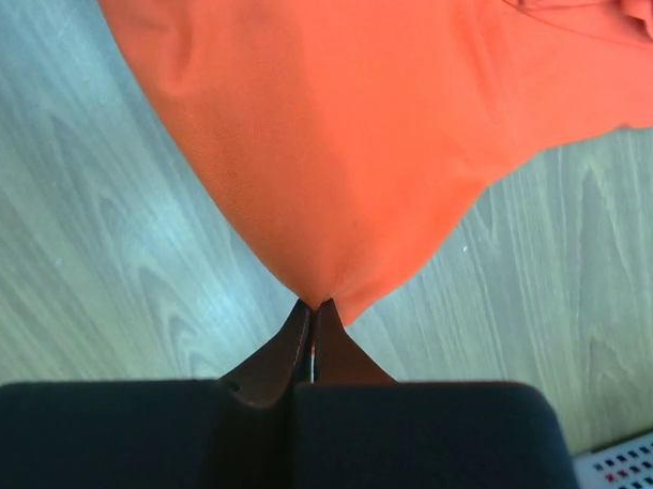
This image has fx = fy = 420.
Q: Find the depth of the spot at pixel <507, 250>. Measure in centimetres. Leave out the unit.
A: 27.7
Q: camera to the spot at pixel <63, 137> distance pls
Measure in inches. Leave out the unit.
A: 8.4
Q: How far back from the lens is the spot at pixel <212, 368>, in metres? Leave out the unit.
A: 0.274
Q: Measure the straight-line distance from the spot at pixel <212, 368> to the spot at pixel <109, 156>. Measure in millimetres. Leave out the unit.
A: 142
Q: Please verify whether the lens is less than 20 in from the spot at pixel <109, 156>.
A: yes
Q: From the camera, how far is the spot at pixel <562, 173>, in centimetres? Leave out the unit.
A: 26.3
